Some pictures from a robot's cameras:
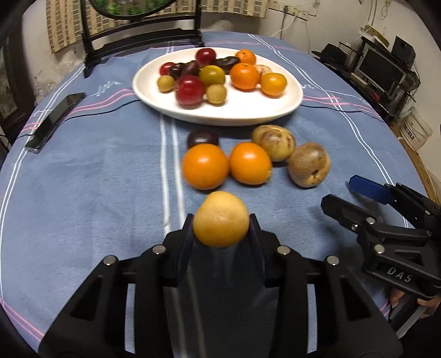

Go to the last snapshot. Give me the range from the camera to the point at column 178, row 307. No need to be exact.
It's 9 cm away.
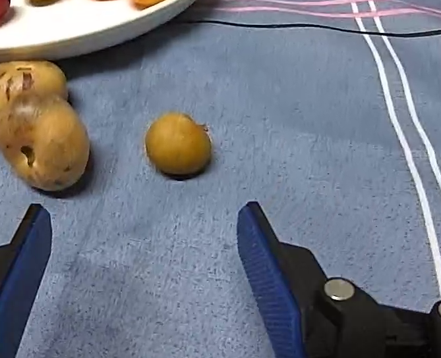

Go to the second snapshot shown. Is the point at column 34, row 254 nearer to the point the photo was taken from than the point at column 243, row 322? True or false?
true
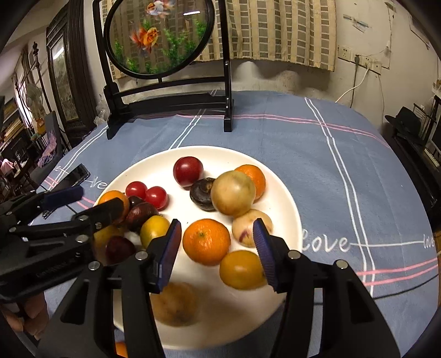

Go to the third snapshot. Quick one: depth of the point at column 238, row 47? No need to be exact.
Somewhere near 71 cm.
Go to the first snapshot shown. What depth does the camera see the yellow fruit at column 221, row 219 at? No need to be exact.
10 cm from the camera.
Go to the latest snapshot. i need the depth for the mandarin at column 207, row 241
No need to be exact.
That's 14 cm.
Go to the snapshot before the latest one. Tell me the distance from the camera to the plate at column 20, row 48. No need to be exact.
Somewhere near 19 cm.
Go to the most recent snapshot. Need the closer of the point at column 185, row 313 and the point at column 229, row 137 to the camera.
Going with the point at column 185, row 313.
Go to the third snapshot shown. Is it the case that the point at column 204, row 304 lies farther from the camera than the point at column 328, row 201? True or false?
false
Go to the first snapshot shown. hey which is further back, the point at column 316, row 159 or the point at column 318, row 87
Probably the point at column 318, row 87.
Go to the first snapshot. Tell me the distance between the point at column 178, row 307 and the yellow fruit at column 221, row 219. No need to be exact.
Somewhere around 7 cm.
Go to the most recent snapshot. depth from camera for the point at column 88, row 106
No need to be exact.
Maybe 105 cm.
